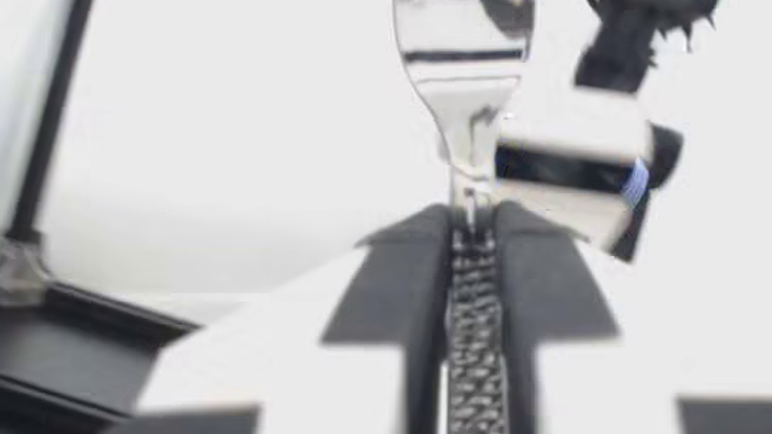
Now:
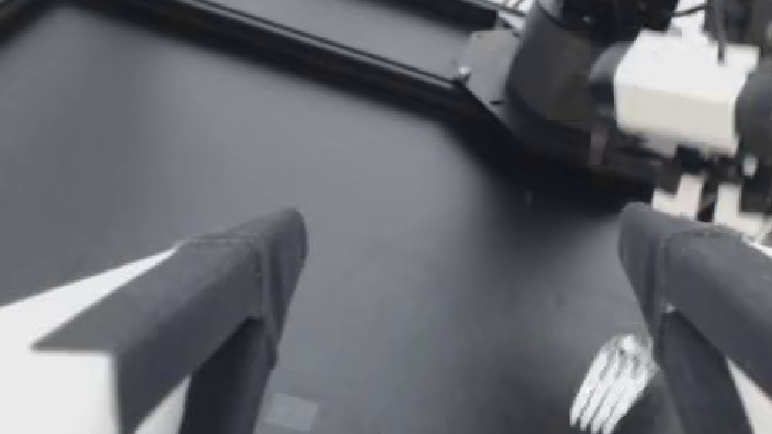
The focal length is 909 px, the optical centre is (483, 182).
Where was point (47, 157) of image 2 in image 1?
out of view
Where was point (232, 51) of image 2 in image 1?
out of view
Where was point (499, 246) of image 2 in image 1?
out of view
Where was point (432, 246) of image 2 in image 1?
out of view
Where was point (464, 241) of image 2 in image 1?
out of view
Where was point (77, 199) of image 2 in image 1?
out of view
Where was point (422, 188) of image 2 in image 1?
out of view
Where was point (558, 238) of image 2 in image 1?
out of view
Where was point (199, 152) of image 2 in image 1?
out of view
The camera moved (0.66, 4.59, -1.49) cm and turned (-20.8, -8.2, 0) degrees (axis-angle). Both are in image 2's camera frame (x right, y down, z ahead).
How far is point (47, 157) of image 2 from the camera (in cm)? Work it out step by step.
In image 1: out of view, so can't triangulate
Depth by eye: about 53.2 cm
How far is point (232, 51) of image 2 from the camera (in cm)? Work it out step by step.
In image 1: out of view, so can't triangulate
Depth by eye: about 67.6 cm
